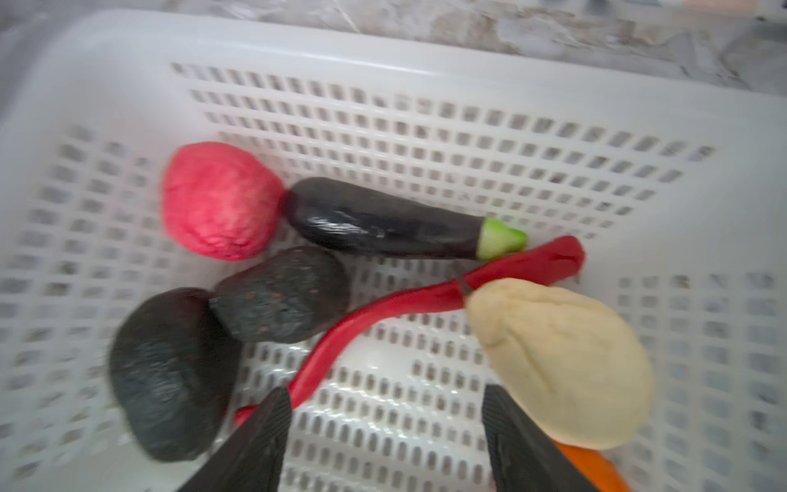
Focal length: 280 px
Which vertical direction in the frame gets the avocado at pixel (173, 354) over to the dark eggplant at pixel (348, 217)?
up
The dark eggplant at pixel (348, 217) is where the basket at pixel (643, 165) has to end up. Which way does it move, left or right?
left
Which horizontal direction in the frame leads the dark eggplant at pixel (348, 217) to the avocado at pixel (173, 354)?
left
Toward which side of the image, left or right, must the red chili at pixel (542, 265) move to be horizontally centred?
left
